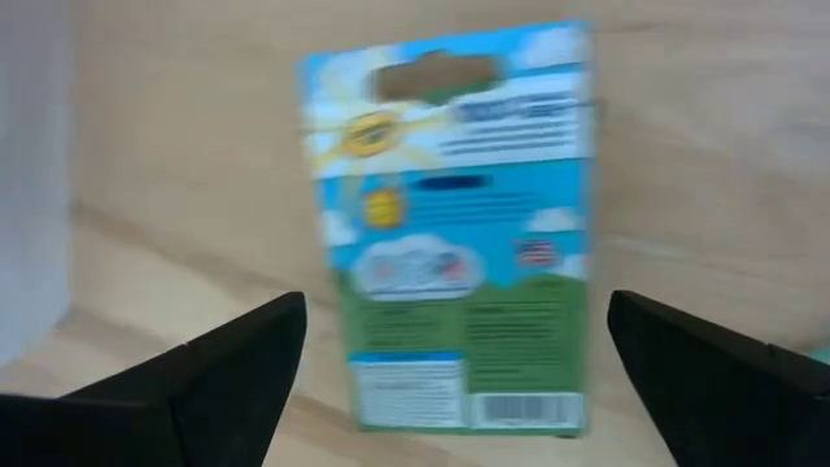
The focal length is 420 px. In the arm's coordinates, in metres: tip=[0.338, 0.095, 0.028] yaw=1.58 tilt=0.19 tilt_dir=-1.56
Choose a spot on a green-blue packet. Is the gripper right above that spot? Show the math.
Green-blue packet: at (448, 234)
Going straight down, the gripper lands at: (458, 298)
Error right in the picture ≈ -0.003 m
Error up in the picture ≈ 0.018 m
Picture right, in the arm's axes = (cos(yaw), sin(yaw)) = (cos(1.58), sin(1.58)) = (-0.009, 1.000)
Picture up, in the arm's axes = (-sin(yaw), cos(yaw)) = (-1.000, -0.009)
Move = error right × picture right + error up × picture up = -0.003 × (-0.009, 1.000) + 0.018 × (-1.000, -0.009) = (-0.018, -0.003) m
Target = tip + move = (0.338, 0.095) + (-0.018, -0.003) = (0.320, 0.092) m
Distance to move = √((-0.018)² + (-0.003)²) = 0.018 m
Lined up (within 0.02 m)? 0.018 < 0.02, so yes
